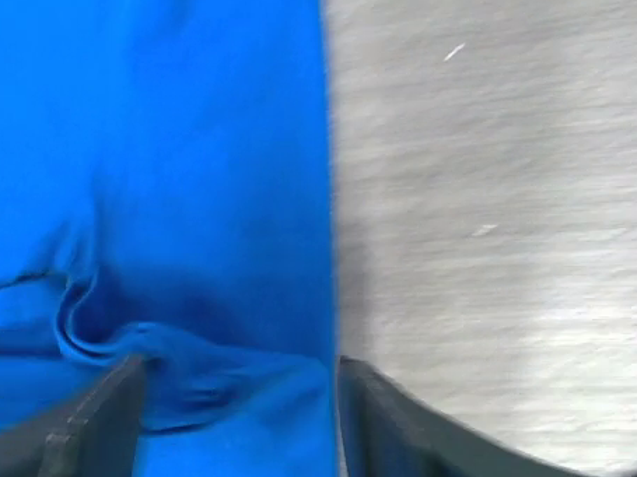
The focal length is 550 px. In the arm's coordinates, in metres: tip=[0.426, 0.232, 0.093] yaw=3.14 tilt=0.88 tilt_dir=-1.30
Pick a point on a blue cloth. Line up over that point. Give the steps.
Blue cloth: at (77, 161)
Going straight down, the gripper lands at: (297, 349)
Gap right in the picture ~ -0.095 m
Gap up in the picture ~ 0.077 m
Picture right, in the arm's axes = (cos(yaw), sin(yaw)) = (cos(3.14), sin(3.14)) = (-1.000, 0.002)
Picture up, in the arm's axes = (-sin(yaw), cos(yaw)) = (-0.002, -1.000)
Move = gap right * picture right + gap up * picture up = -0.095 * (-1.000, 0.002) + 0.077 * (-0.002, -1.000) = (0.095, -0.077) m
New position = tip + move = (0.426, 0.232) + (0.095, -0.077) = (0.521, 0.155) m
Distance to move = sqrt(0.095**2 + (-0.077)**2) = 0.122 m
Lined up before the move (within 0.02 m)? 0.122 >= 0.02, so no
